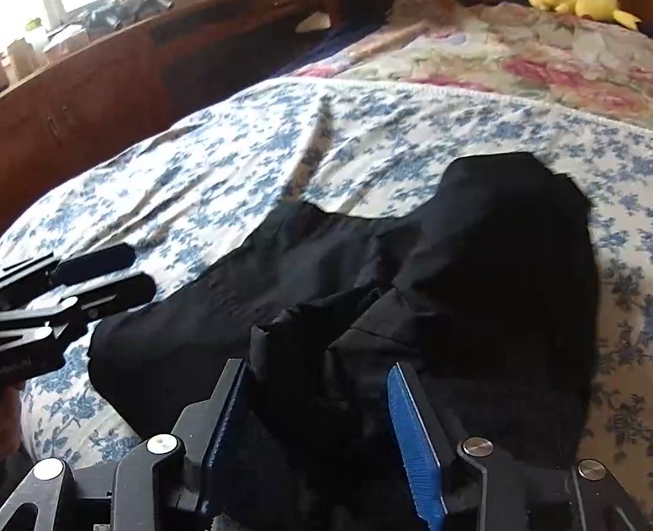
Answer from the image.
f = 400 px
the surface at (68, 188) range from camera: 59.1cm
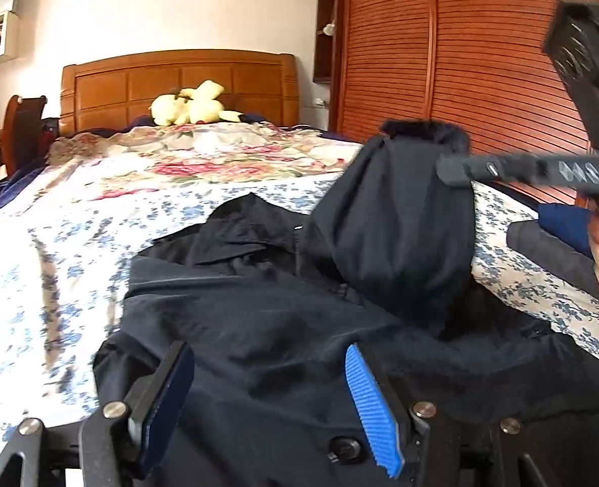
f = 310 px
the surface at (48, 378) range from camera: 18.8cm
